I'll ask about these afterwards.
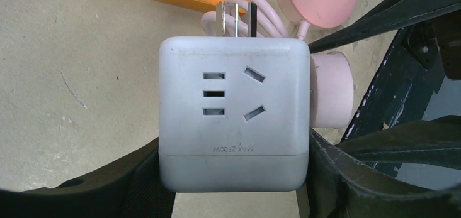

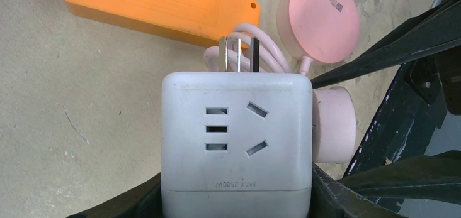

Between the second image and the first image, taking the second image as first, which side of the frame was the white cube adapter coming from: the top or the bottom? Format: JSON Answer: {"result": "the bottom"}
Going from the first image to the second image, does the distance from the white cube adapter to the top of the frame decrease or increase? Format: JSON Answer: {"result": "increase"}
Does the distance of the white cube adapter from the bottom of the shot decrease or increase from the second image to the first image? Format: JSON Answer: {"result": "increase"}
